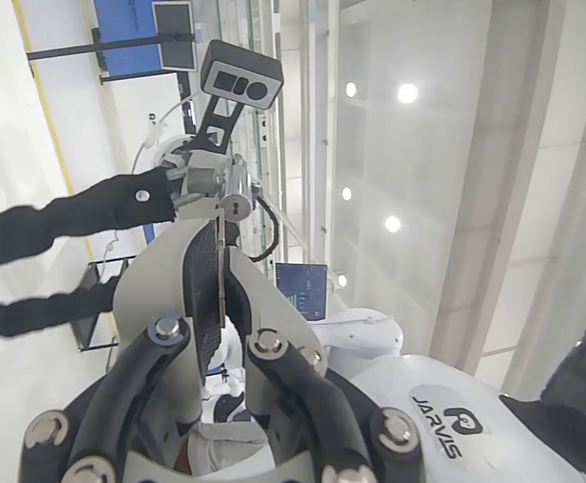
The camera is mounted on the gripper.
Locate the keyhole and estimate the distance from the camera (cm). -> column 236, row 205, 19 cm
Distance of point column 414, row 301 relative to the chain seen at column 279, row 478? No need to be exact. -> I don't see the chain anywhere in the frame.
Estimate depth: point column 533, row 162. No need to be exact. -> 359 cm.
